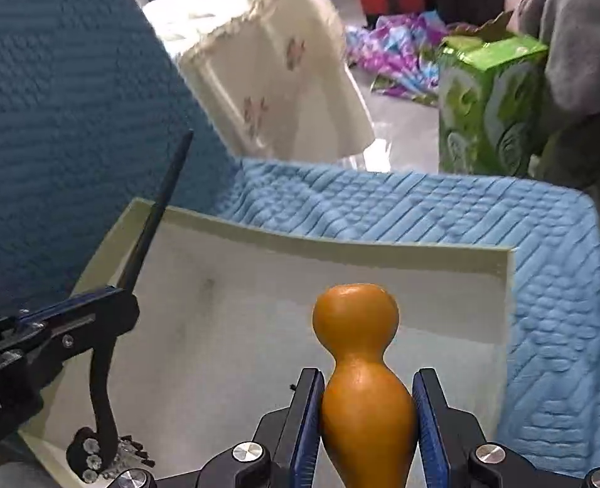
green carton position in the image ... x=486, y=107
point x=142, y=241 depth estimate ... 162 millimetres
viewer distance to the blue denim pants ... no blue denim pants visible
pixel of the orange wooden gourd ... x=364, y=395
